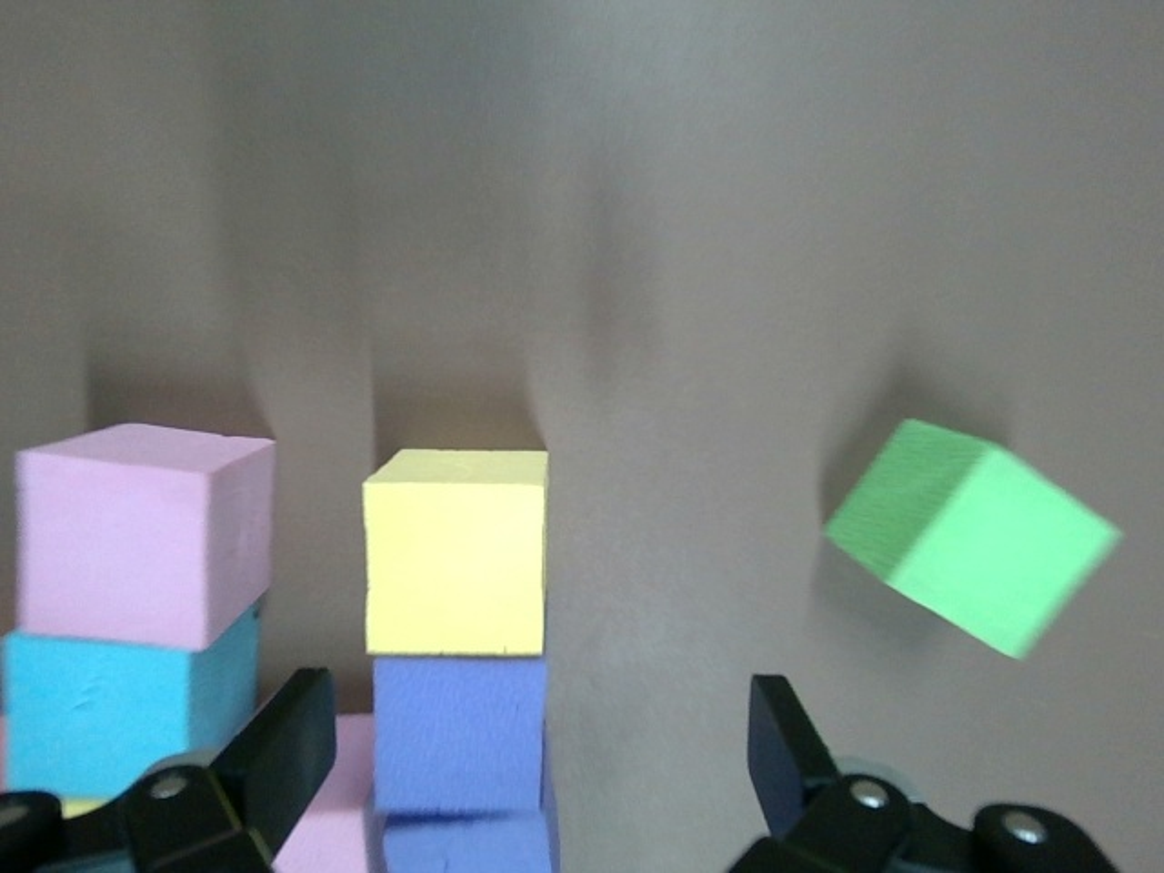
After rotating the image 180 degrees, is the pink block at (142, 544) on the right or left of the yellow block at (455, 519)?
right
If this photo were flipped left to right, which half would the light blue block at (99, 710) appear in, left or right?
right
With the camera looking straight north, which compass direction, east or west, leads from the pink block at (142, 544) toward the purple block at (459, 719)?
east
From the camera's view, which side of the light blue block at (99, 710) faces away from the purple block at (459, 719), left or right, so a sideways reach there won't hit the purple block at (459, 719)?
left
